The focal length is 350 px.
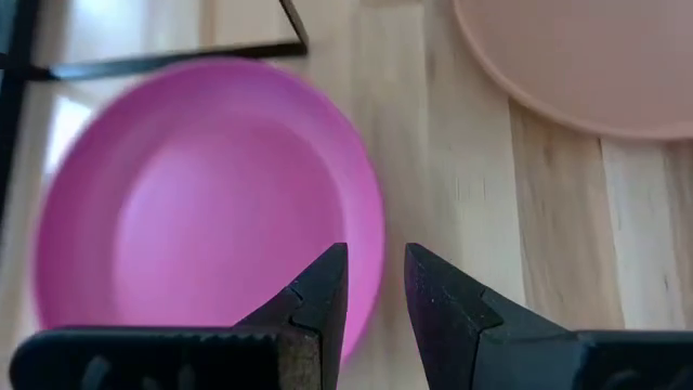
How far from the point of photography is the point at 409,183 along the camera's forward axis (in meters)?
0.19

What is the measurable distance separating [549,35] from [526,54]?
1.7cm

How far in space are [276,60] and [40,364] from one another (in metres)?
0.21

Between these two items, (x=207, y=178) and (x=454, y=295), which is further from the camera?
(x=207, y=178)

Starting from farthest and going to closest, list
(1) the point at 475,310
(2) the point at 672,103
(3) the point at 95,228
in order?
(3) the point at 95,228 → (2) the point at 672,103 → (1) the point at 475,310

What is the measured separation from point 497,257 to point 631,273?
63 millimetres

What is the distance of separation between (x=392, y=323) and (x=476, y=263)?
0.175ft

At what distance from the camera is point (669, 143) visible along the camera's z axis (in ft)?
0.58

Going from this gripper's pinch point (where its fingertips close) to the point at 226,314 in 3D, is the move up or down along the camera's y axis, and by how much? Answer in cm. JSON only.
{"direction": "down", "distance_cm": 4.6}

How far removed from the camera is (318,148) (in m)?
0.20

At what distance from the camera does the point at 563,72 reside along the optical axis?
7.51 inches

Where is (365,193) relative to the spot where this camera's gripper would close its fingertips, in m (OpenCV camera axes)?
(-0.002, -0.021, 0.072)

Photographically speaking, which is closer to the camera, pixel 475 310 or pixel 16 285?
pixel 475 310

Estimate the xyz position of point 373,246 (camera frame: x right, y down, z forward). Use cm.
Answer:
(1.2, 2.4, 17.4)

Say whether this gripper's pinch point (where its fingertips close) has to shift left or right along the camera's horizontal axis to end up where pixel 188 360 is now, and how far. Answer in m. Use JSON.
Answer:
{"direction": "left", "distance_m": 0.026}

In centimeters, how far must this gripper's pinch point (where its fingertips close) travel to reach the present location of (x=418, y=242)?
8.2

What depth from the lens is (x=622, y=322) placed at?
0.544 ft

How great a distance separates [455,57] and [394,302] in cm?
14.2

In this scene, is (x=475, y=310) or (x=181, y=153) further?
(x=181, y=153)

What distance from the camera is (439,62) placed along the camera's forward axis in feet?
0.67

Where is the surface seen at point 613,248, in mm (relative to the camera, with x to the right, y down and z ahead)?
(131, 25, 172)

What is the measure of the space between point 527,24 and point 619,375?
0.701ft

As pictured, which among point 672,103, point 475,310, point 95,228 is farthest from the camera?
point 95,228

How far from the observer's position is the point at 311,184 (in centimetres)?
20.0

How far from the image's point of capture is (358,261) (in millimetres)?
177

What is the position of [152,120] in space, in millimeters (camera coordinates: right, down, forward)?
(-117, -46, 208)

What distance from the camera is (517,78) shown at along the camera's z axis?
19.3 centimetres
